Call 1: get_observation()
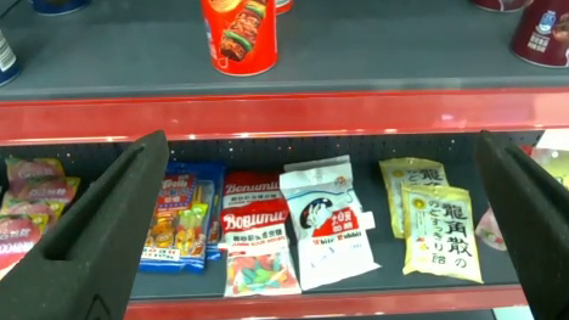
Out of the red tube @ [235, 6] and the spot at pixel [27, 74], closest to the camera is the red tube @ [235, 6].
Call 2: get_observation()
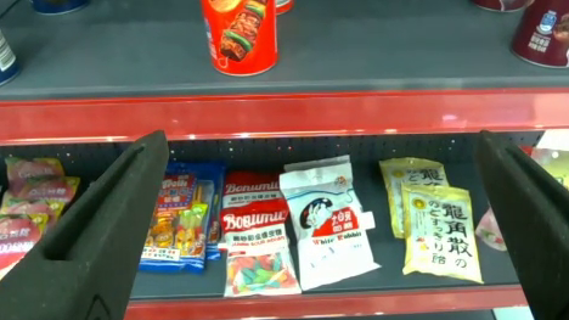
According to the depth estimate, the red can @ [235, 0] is 33.4 centimetres from the camera.
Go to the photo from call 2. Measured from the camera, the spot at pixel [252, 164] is 86.8 centimetres away.
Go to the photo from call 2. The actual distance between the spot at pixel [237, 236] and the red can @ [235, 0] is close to 47.5 centimetres.
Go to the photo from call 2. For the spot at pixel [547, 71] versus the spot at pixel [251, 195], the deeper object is the spot at pixel [251, 195].
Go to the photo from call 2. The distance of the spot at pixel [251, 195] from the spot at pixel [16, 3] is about 47.1 centimetres.
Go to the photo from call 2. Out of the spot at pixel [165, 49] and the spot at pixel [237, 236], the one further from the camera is the spot at pixel [237, 236].
